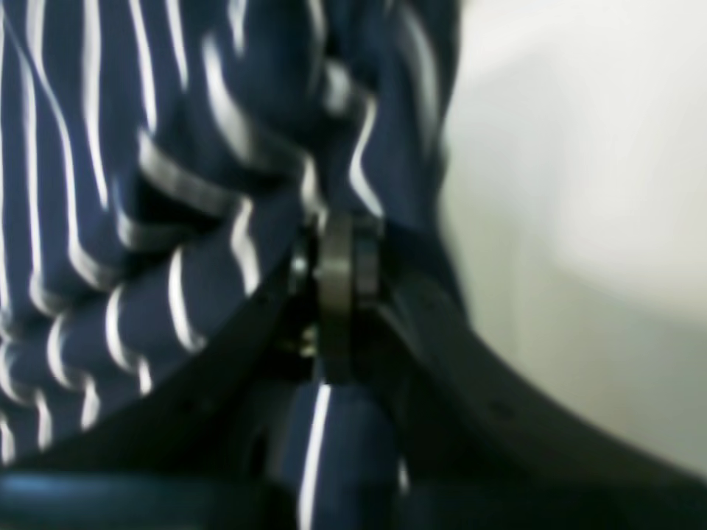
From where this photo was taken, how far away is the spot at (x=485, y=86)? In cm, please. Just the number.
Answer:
12.1
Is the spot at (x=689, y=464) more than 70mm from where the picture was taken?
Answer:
Yep
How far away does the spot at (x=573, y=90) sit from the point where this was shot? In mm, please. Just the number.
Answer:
113
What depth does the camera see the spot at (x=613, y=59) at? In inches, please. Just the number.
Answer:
4.3
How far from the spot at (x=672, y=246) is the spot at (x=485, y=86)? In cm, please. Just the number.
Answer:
6.7
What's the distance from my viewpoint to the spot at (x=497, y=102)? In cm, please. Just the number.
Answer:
12.0
